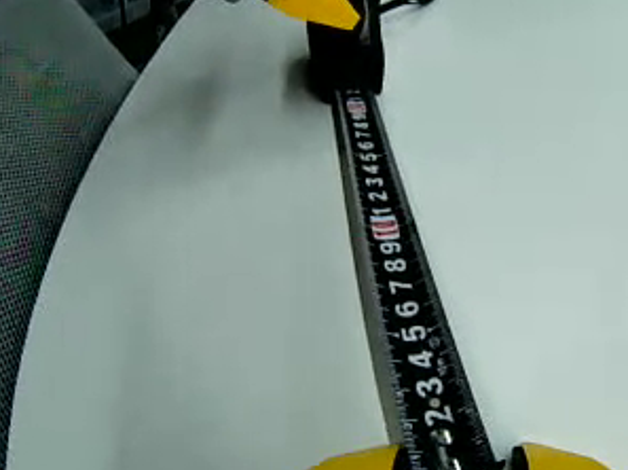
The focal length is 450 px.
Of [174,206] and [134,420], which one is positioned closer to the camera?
[134,420]

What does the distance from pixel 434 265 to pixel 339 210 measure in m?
0.056

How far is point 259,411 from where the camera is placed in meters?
0.147

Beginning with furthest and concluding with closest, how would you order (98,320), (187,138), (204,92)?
(204,92)
(187,138)
(98,320)

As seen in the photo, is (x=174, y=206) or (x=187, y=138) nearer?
(x=174, y=206)

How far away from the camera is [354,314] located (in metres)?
0.166

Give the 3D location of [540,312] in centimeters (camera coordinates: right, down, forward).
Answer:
(7.9, 2.9, 14.3)

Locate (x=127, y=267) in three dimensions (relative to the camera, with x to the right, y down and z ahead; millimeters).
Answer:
(-97, 16, 217)

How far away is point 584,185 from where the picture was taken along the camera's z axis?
0.177 meters

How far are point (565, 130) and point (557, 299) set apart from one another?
0.374 ft

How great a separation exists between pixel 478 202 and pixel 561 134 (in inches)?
2.80

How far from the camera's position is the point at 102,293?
0.209m

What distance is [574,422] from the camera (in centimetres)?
11.3

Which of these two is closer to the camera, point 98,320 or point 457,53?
point 98,320

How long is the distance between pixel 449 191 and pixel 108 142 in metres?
0.263

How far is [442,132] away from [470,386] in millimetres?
145

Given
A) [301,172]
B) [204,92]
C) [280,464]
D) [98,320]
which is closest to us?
[280,464]

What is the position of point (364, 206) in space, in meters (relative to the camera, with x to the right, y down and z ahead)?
(0.021, -0.012, 0.189)

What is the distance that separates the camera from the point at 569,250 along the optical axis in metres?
0.156

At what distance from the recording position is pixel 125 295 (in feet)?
0.668

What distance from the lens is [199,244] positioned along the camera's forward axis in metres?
0.215

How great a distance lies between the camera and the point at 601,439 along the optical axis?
0.348 ft

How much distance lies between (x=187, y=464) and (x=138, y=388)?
41mm
